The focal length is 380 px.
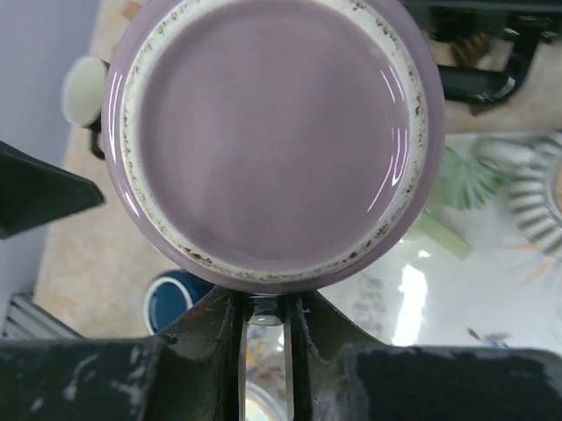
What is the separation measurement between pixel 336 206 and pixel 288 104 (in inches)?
1.05

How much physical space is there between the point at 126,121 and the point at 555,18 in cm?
32.1

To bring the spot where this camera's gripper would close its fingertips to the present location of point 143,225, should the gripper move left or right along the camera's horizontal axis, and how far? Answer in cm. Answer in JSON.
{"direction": "left", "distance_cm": 2.9}

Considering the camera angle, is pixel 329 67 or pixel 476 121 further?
pixel 476 121

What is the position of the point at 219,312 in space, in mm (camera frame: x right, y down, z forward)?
(-14, 24, 90)

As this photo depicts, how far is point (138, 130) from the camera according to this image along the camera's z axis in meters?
0.085

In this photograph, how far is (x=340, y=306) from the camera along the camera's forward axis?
37.6 centimetres

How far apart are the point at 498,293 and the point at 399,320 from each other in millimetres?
86

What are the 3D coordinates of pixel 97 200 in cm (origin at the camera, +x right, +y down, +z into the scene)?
(-9.9, -0.5, 20.3)

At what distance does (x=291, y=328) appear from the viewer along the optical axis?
0.268ft

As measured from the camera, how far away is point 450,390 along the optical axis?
0.032 m

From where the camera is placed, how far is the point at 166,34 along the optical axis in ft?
0.262

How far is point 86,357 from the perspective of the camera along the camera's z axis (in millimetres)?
33

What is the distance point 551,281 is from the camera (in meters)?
0.297

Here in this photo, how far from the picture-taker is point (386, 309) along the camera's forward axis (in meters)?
0.354

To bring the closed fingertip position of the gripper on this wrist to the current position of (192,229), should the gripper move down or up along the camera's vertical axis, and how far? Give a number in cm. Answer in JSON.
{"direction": "up", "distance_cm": 1.7}

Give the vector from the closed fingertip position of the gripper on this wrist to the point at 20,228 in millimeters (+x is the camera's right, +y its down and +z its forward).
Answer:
(-144, -11, 65)

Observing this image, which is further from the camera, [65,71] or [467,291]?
[65,71]

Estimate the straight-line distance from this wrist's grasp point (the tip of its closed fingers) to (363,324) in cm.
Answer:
24.6

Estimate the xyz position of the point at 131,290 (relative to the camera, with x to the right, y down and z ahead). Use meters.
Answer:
(-0.212, 0.113, 0.533)

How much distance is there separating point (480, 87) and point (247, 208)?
280 millimetres

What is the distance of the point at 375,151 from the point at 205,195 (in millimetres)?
42

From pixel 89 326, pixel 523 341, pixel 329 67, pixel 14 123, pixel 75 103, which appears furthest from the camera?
pixel 14 123

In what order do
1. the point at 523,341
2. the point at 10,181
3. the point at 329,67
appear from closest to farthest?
the point at 329,67, the point at 10,181, the point at 523,341

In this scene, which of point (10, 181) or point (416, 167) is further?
point (10, 181)

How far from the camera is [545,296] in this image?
297 mm
